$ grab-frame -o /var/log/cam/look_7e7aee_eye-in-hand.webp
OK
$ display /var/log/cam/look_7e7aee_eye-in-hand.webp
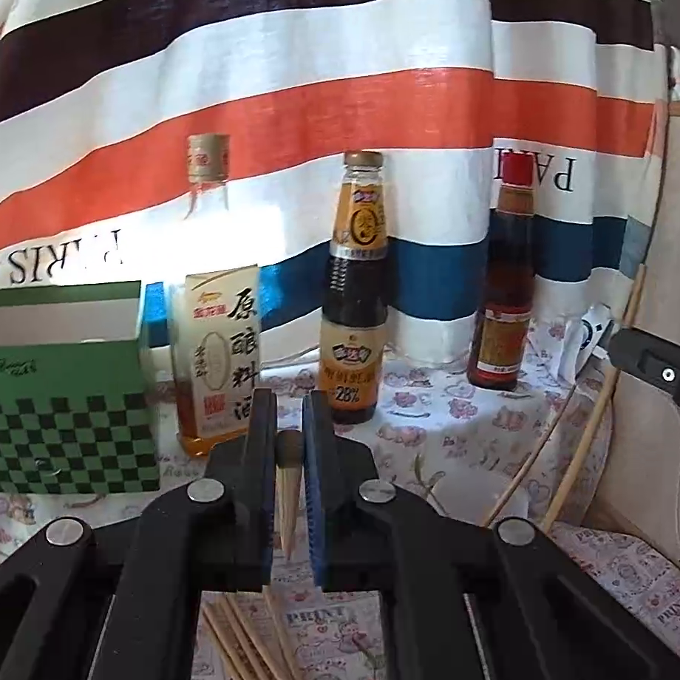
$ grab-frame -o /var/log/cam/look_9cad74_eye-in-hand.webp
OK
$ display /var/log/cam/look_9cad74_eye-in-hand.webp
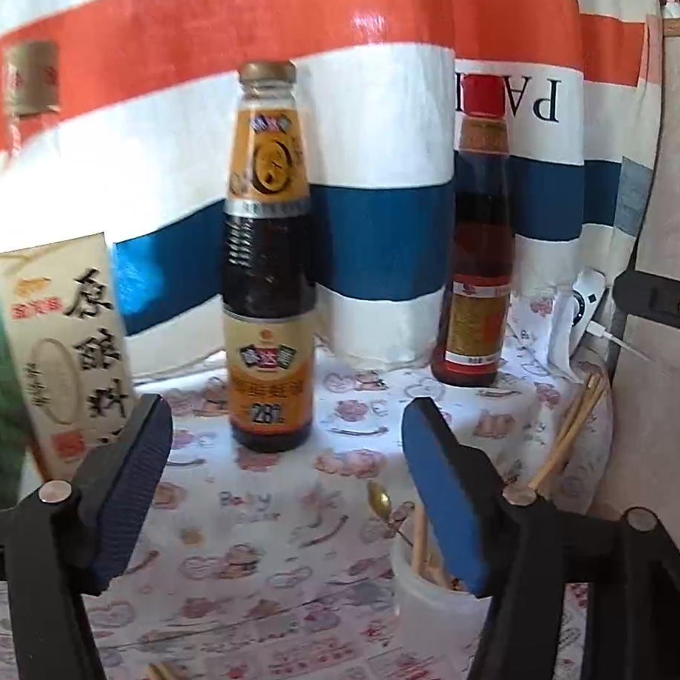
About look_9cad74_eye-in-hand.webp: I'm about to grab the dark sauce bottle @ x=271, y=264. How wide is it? 50 mm
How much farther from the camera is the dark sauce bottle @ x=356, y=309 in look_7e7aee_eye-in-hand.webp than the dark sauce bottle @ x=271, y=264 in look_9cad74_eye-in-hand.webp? 125 mm
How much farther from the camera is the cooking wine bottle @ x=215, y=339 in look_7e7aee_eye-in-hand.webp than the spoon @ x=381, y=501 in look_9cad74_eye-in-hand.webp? 75 mm
